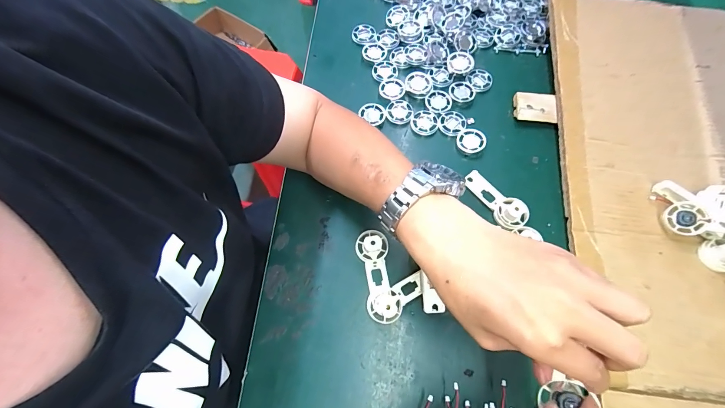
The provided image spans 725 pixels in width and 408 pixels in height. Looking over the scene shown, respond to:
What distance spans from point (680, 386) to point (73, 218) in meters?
0.552

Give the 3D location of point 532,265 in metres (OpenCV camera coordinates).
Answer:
(0.113, 0.041, 0.216)

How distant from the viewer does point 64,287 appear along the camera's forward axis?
0.176 m

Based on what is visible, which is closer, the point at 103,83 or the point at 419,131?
the point at 103,83

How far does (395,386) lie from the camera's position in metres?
0.355

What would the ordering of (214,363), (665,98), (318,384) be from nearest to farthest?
(214,363) < (318,384) < (665,98)

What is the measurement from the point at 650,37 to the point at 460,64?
30.3 cm

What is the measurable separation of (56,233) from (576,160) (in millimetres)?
524

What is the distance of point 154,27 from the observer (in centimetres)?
22.4

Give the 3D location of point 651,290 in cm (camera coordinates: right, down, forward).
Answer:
(33.7, 10.1, 38.0)

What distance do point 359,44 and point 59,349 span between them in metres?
0.521

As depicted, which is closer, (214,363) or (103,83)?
(103,83)

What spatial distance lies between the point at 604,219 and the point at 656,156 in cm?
12.8

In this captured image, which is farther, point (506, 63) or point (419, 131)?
point (506, 63)

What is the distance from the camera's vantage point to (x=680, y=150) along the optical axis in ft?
1.463

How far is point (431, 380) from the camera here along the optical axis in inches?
14.10

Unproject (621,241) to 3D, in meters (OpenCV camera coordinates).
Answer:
(0.320, 0.046, 0.402)

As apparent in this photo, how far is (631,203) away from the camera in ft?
1.378

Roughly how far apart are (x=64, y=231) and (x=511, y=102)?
524 mm

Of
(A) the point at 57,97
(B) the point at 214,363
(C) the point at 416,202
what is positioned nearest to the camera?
(A) the point at 57,97

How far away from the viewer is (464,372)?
36.0 cm

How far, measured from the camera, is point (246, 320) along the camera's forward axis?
39.8 cm

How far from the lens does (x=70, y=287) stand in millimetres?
178
